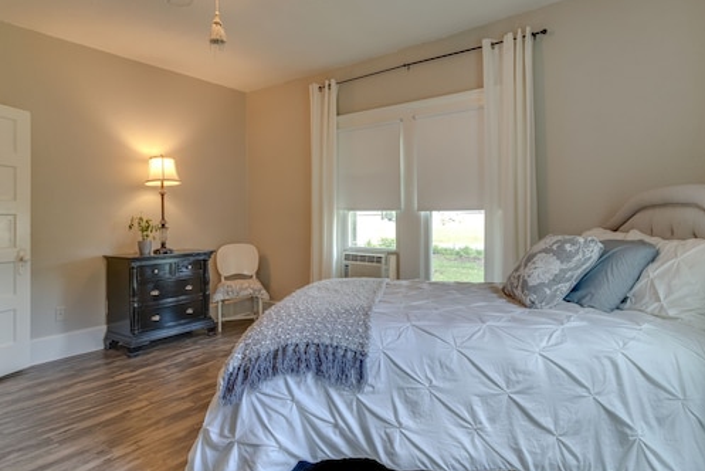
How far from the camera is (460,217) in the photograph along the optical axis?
356 cm

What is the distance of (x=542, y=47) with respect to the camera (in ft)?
9.87

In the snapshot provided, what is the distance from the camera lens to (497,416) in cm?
162

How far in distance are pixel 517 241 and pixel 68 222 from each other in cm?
367

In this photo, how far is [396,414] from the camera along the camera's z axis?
65.9 inches

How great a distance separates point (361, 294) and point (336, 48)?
2.45 m

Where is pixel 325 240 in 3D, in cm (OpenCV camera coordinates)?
(-27, 4, 417)

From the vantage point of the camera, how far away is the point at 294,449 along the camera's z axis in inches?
67.5

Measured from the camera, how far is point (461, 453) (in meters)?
1.64

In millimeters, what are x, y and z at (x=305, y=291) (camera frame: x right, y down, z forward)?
(-257, 304, 2315)

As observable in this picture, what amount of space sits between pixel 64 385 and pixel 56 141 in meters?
1.97

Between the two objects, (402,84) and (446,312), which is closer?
(446,312)

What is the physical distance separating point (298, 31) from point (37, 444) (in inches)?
125

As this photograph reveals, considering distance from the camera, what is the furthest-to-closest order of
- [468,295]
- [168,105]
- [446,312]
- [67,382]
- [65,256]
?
[168,105], [65,256], [67,382], [468,295], [446,312]

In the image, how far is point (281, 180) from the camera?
185 inches

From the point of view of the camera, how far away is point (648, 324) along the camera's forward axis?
5.48ft

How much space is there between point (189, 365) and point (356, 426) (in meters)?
2.12

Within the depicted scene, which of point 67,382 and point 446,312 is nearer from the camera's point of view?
point 446,312

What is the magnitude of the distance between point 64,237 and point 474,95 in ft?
11.9

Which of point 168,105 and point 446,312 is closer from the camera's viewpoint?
point 446,312

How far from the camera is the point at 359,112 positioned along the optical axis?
4.01 m

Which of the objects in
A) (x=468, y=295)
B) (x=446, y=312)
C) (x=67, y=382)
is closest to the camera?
(x=446, y=312)

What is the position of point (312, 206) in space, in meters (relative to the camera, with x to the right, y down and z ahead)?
(-0.41, -0.30, 4.28)
